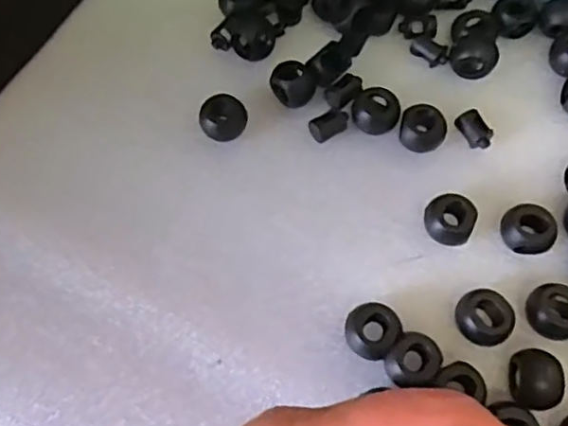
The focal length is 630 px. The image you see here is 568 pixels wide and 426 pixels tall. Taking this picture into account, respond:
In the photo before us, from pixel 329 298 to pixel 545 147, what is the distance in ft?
0.36

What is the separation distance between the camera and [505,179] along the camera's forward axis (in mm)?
252

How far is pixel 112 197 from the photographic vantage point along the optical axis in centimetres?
25.9

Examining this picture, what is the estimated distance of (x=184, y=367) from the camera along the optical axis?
22.3cm

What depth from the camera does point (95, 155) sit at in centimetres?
27.2

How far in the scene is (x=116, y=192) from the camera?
0.26 meters

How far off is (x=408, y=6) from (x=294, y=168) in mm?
93

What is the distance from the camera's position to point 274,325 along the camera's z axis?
0.23 m

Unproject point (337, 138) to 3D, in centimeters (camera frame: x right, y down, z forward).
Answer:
(2.2, -3.1, 26.2)

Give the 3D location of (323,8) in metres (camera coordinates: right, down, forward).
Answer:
(0.018, -0.093, 0.282)

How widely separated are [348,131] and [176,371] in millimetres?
118

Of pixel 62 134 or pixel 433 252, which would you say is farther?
pixel 62 134

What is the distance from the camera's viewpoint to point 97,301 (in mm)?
237

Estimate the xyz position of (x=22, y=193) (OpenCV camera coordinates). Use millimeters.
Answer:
(-115, -8, 272)

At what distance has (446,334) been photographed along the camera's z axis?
22.5 centimetres

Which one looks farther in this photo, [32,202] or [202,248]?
[32,202]

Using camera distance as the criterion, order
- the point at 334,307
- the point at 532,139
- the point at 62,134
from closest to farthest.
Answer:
1. the point at 334,307
2. the point at 532,139
3. the point at 62,134

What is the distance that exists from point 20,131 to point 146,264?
0.11m

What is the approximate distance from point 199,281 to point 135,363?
0.04 metres

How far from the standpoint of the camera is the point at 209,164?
262 mm

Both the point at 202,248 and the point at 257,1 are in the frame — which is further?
the point at 257,1

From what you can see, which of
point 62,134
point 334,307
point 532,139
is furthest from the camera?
point 62,134
